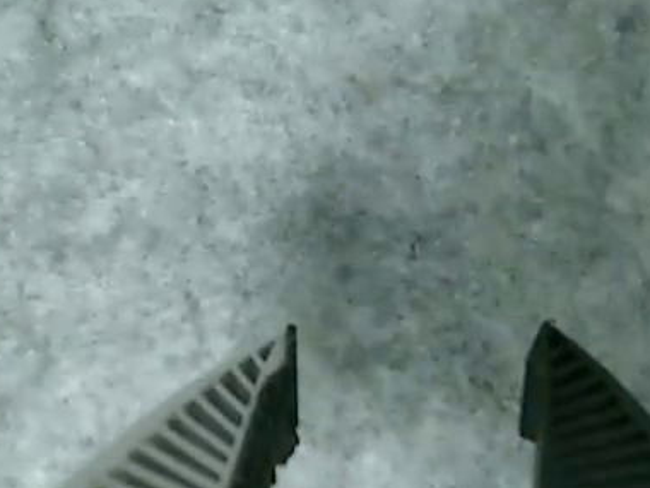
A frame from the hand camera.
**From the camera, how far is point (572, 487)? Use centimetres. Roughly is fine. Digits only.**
9

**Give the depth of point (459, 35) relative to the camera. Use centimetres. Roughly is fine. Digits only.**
13

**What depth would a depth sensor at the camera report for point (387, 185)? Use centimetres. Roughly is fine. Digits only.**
13

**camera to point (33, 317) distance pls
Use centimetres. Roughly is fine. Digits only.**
14

